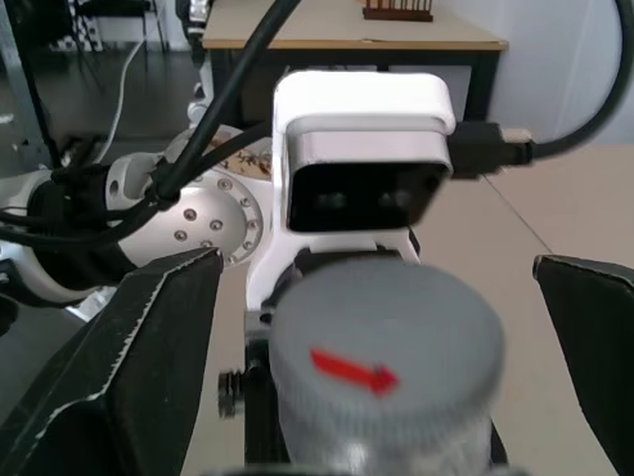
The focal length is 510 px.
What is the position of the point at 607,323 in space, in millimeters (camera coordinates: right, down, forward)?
(46, 14, 79)

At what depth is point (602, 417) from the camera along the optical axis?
8.1cm

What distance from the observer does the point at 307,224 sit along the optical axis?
0.472ft

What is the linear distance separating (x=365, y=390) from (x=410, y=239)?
0.09 m

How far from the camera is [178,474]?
7.7 centimetres

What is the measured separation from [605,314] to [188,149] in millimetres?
113

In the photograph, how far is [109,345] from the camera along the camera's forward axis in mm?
66

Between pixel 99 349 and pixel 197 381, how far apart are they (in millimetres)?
25

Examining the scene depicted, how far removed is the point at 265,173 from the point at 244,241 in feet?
0.12

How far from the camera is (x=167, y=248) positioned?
0.24 metres

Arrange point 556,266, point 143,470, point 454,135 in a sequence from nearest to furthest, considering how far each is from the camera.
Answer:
1. point 143,470
2. point 556,266
3. point 454,135

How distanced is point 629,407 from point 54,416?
3.02 inches

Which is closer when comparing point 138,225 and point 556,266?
point 556,266

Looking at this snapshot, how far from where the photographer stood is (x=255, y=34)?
126 millimetres

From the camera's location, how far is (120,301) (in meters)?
0.07

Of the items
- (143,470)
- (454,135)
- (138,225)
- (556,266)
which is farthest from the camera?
(138,225)

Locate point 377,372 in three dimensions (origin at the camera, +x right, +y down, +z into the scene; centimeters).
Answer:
(1.1, 2.4, 9.2)

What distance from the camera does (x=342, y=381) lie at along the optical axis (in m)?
0.09

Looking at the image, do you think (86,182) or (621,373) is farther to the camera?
(86,182)

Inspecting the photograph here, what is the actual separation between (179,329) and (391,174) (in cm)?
6.8

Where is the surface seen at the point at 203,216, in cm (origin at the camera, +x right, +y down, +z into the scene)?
(-5.2, -1.0, 23.6)

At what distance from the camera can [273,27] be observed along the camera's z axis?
0.13 meters
